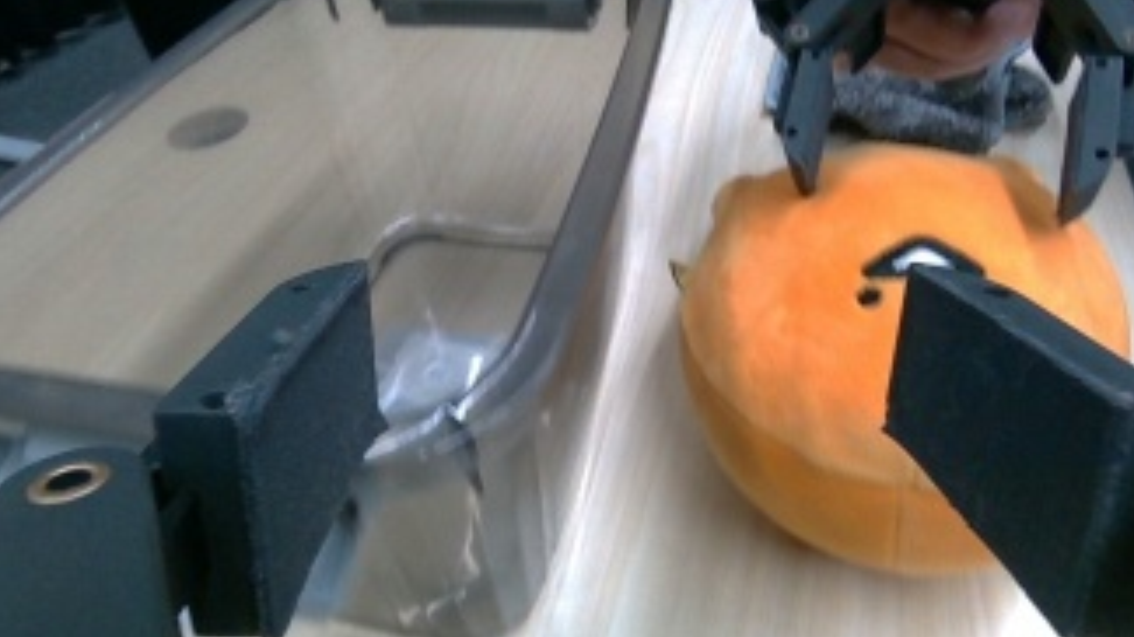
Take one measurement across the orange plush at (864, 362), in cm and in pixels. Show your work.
Real span ≈ 12.6 cm
Endpoints: (768, 513), (997, 157)
Span in the image = √((997 - 768)² + (513 - 157)²) = 423 px
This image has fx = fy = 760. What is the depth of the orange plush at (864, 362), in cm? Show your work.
Distance from the camera = focal length · real span / span in the image = 760 · 12.6 / 423 = 22.6 cm
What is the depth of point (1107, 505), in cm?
6.8
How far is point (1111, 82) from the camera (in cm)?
19.7
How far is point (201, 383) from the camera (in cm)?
6.9
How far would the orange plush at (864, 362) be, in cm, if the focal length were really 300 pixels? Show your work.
Distance from the camera = focal length · real span / span in the image = 300 · 12.6 / 423 = 8.9 cm
